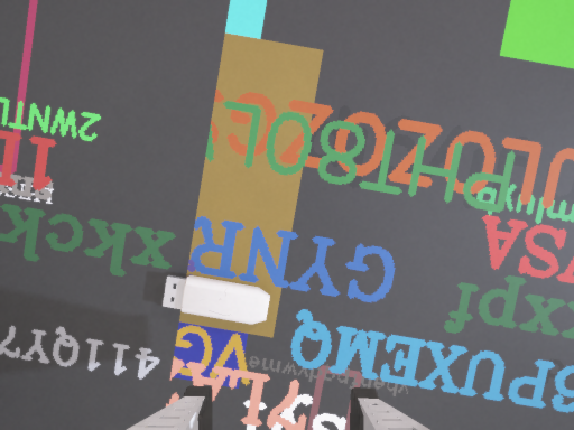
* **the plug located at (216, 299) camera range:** 7.4 inches
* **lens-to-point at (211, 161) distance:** 7.6 inches
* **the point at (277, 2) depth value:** 7.4 inches
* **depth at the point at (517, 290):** 7.7 inches
